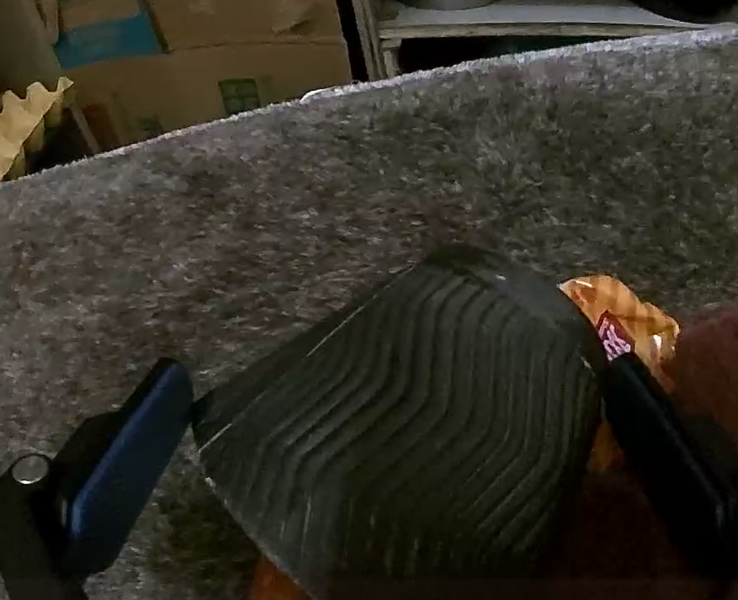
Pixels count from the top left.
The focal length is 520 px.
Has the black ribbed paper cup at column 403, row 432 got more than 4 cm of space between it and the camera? Yes
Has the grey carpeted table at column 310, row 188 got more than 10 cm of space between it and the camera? Yes
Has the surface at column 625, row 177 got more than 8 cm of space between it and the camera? Yes
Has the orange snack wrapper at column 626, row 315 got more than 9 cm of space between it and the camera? Yes
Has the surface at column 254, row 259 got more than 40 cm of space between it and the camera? No
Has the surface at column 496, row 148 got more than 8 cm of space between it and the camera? Yes
